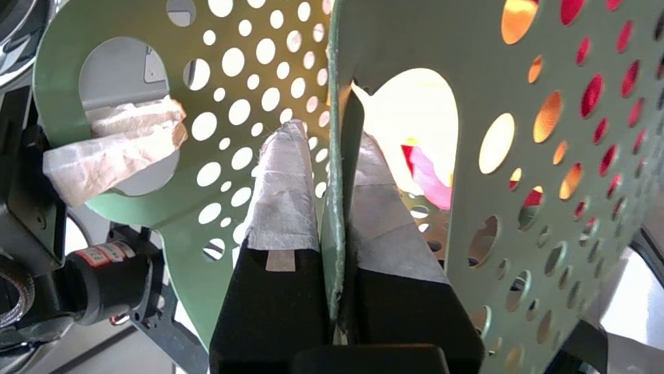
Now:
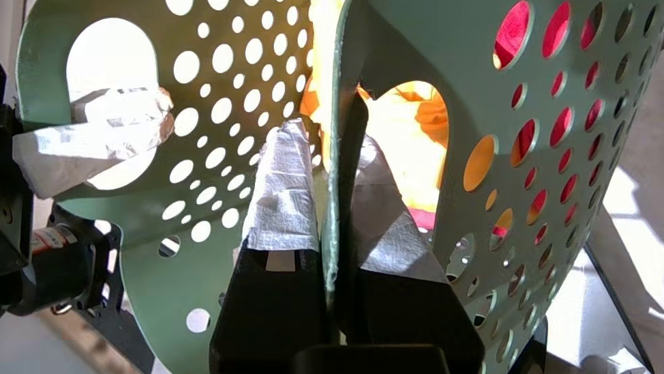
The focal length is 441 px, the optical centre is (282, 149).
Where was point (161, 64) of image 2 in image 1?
[170, 74]
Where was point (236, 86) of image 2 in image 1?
[251, 87]
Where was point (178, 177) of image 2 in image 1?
[207, 180]
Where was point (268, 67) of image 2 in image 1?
[283, 65]
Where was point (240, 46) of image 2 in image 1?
[251, 48]
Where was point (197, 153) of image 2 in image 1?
[221, 155]
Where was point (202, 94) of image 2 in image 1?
[217, 98]
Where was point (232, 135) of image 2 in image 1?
[254, 135]
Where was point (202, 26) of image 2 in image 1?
[208, 33]
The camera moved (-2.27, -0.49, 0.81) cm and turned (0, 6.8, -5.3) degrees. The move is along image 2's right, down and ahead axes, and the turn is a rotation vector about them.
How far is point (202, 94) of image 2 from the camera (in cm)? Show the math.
Match in image 1: (217, 98)
Lens distortion: small
Corrected for the turn = (217, 98) rotated by (0, -6.8, 5.3) degrees = (168, 88)
Shift in x = 168 − 202 = -34 px
Pixels from centre = 168 − 282 = -114 px
Depth = (focal length × move right − pixels from centre × move ahead) ÷ shift = (441 × (-2.27) − (-114) × 0.81) ÷ (-34) = (-1001.07 − (-92.34)) ÷ (-34) = -908.73 ÷ (-34) = 26.7 cm
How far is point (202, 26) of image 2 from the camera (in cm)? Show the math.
Match in image 1: (208, 33)
Lens distortion: small
Corrected for the turn = (208, 33) rotated by (0, -6.8, 5.3) degrees = (164, 21)
Shift in x = 164 − 202 = -38 px
Pixels from centre = 164 − 282 = -118 px
Depth = (focal length × move right − pixels from centre × move ahead) ÷ shift = (441 × (-2.27) − (-118) × 0.81) ÷ (-38) = (-1001.07 − (-95.58)) ÷ (-38) = -905.49 ÷ (-38) = 23.8 cm
